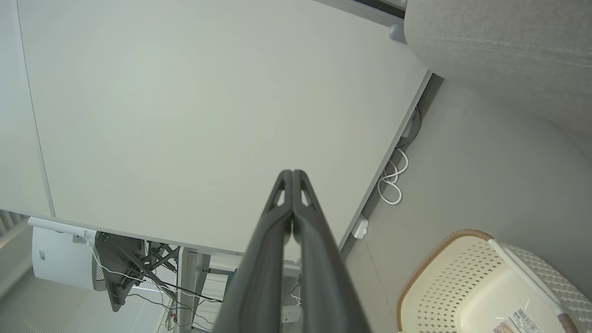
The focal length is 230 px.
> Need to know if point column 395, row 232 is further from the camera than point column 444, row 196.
yep
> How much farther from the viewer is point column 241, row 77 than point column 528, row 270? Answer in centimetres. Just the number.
38.0
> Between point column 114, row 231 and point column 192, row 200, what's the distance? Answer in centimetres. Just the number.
37.2
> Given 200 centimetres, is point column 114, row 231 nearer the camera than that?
yep
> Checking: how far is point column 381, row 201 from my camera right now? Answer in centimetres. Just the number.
91.0
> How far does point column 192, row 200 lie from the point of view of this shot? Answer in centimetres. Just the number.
84.5
